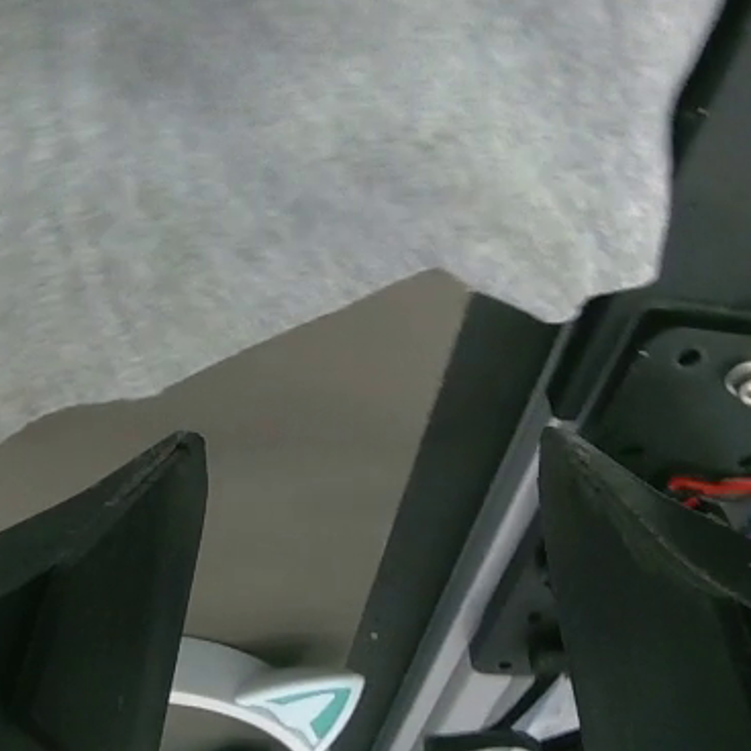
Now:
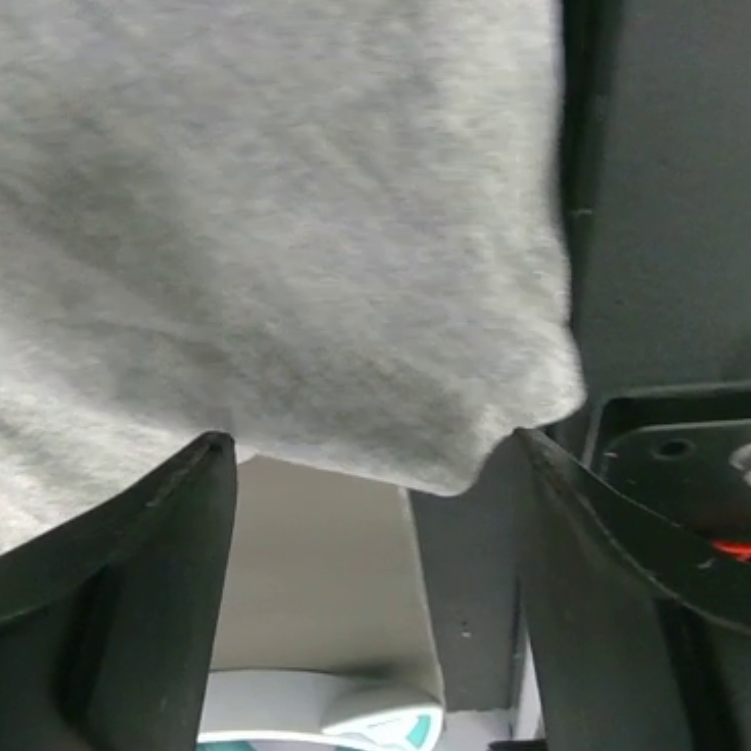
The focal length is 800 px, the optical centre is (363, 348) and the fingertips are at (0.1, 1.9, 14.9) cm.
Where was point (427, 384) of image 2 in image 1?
[552, 230]
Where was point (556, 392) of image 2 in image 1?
[646, 257]
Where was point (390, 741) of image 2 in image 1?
[295, 725]
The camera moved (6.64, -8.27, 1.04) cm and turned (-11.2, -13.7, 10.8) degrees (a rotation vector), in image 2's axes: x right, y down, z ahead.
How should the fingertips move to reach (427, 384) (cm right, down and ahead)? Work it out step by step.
In image 1: (552, 230)
Lens distortion: small
Corrected for the turn = (552, 230) rotated by (11.2, 13.7, -10.8) degrees = (741, -15)
Shift in y = -15 - 384 = -399 px
Pixels from centre = -15 - 348 = -363 px
Depth = (focal length * move down - pixels from centre * move ahead) / shift = (800 * (-8.27) - (-363) * 1.04) / (-399) = (-6616 - (-377.52)) / (-399) = -6238.48 / (-399) = 15.6 cm
Right of the camera = (x - centre x) * depth / focal length = (427 - 363) * 15.6 / 800 = 1.2 cm
Down from the camera = (y - centre y) * depth / focal length = (384 - 348) * 15.6 / 800 = 0.7 cm
From the fingertips = (right, down, depth) - fingertips = (1.2, 0.7, 15.6) - (0.1, 1.9, 14.9) = (1.1, -1.2, 0.7) cm
Between the fingers? maybe
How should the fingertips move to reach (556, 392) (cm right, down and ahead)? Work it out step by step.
In image 1: (646, 257)
Lens distortion: small
Corrected for the turn = (646, 257) rotated by (11.2, 13.7, -10.8) degrees = (865, -12)
Shift in y = -12 - 392 = -404 px
Pixels from centre = -12 - 348 = -360 px
Depth = (focal length * move down - pixels from centre * move ahead) / shift = (800 * (-8.27) - (-360) * 1.04) / (-404) = (-6616 - (-374.4)) / (-404) = -6241.6 / (-404) = 15.4 cm
Right of the camera = (x - centre x) * depth / focal length = (556 - 363) * 15.4 / 800 = 3.7 cm
Down from the camera = (y - centre y) * depth / focal length = (392 - 348) * 15.4 / 800 = 0.8 cm
From the fingertips = (right, down, depth) - fingertips = (3.7, 0.8, 15.4) - (0.1, 1.9, 14.9) = (3.6, -1.1, 0.5) cm
Between the fingers? maybe
